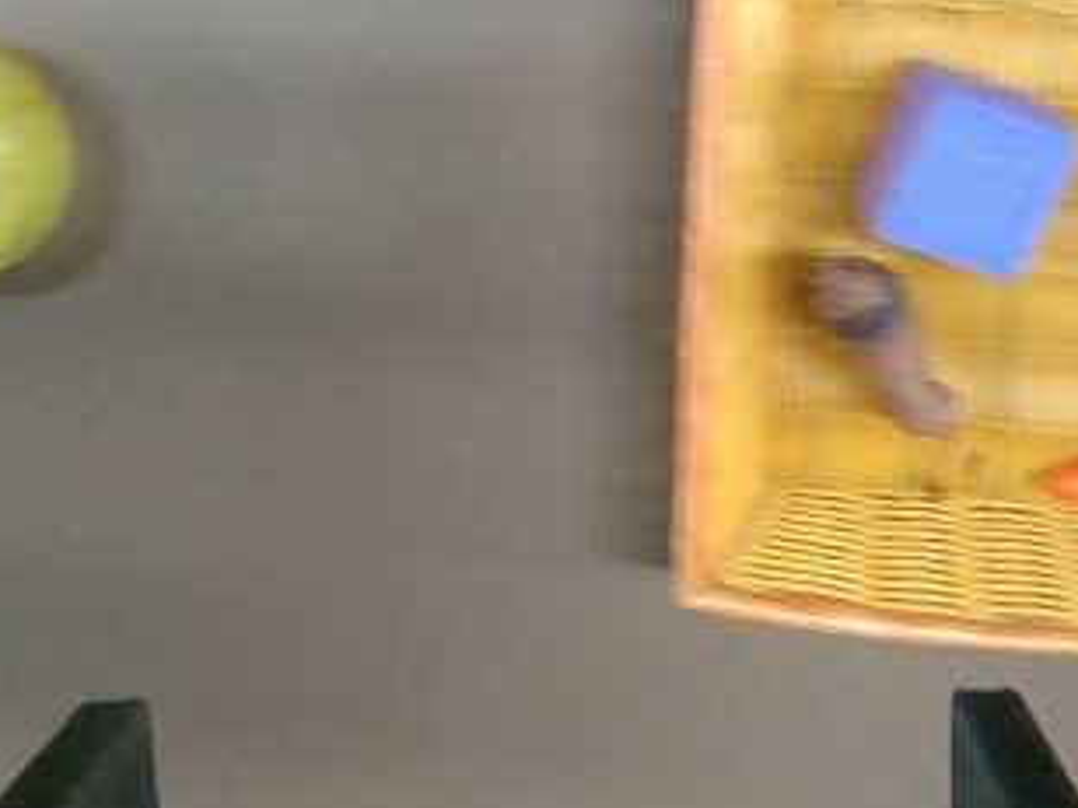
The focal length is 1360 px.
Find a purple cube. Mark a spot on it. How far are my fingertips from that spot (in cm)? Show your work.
Where the fingertips would meet: at (560, 715), depth ~ 16.4 cm
Purple cube: at (971, 166), depth ~ 50.7 cm
Forward = object depth - fingertip depth = 50.7 - 16.4 = 34.3 cm
Right of the fingertips ~ 13.1 cm
Down from the fingertips ~ -8.1 cm
Distance = sqrt(forward**2 + right**2 + down**2) = sqrt(34.3**2 + 13.1**2 + (-8.1)**2) = 37.6 cm
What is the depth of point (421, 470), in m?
0.606
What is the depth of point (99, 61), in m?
0.580
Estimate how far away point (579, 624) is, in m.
0.617
